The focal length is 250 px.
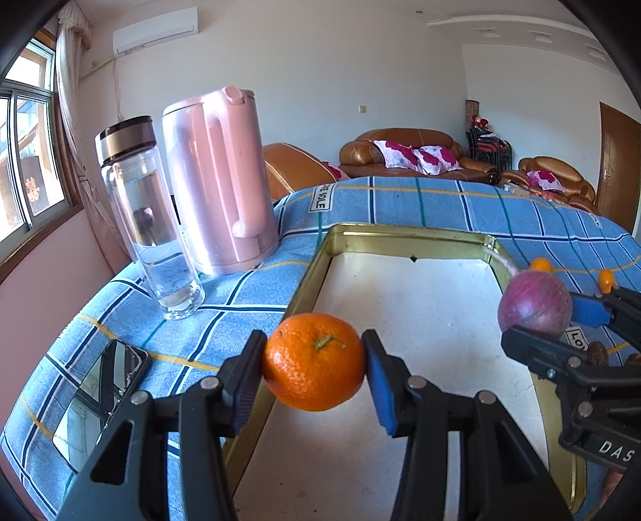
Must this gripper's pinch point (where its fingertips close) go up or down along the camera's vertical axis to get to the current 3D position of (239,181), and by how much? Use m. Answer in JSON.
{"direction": "up", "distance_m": 0.120}

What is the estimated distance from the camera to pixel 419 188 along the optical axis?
1.149 feet

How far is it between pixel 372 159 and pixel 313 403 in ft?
8.232

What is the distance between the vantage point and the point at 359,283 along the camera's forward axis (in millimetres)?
248

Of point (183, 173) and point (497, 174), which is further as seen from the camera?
point (497, 174)

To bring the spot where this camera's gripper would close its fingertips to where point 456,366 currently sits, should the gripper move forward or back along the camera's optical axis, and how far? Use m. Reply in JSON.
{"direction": "forward", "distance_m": 0.022}

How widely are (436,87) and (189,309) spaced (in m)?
4.166

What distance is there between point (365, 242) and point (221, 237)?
0.570 ft

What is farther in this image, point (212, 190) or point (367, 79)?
point (367, 79)

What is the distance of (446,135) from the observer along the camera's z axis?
2711mm

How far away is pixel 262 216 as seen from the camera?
0.238 m

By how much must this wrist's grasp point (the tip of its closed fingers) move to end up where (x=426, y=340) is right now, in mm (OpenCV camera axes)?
(92, 19, 48)

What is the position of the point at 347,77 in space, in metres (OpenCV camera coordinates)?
(0.379, -2.190, 2.056)

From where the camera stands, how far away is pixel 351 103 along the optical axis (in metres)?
2.243

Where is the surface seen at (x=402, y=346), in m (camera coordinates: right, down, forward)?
(0.070, 0.057, 0.179)

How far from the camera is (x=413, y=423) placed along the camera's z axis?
6.1 cm

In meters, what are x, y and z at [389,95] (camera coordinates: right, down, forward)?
(0.945, -2.226, 2.352)

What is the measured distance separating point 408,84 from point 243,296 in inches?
141.16

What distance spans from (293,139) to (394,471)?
2586 millimetres

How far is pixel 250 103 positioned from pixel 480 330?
0.286 m

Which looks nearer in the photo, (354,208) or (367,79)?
(354,208)

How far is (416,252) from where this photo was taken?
0.269 meters

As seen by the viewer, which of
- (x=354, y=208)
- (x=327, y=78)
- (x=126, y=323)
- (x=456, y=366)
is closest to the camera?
(x=456, y=366)

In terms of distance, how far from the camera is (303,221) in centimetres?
36.4

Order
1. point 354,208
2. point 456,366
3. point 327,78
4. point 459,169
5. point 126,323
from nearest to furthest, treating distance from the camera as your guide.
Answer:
point 456,366, point 126,323, point 354,208, point 327,78, point 459,169

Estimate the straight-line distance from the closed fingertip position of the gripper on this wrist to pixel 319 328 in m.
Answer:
0.033

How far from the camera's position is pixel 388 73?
2.191m
